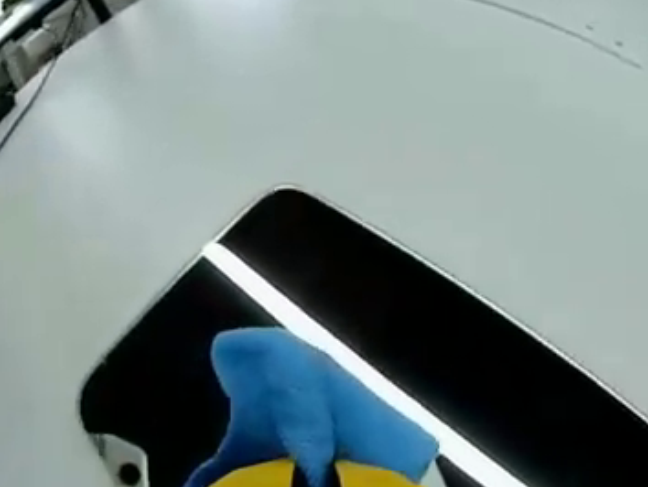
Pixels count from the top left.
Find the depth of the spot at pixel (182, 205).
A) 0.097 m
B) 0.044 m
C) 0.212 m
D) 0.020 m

C)

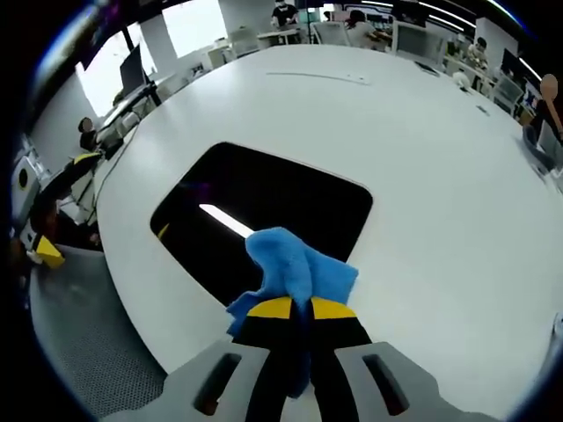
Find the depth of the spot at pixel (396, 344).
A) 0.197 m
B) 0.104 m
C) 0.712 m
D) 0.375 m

B)

